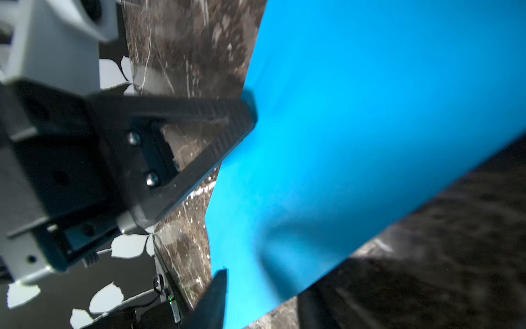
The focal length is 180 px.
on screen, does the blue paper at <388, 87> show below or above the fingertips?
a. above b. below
a. above

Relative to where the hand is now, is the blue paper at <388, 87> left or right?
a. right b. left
a. right

